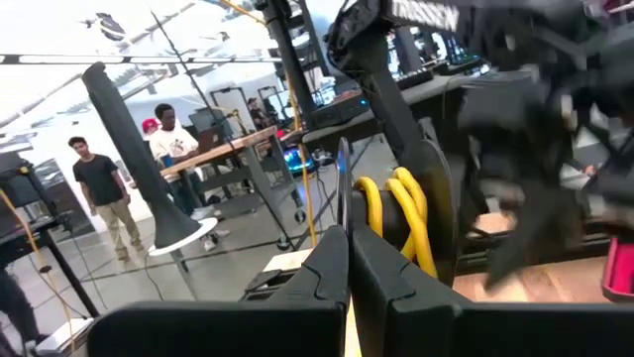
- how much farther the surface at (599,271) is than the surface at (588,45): 6.4 in
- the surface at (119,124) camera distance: 62.7 in
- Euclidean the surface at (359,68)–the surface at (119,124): 61.1 in
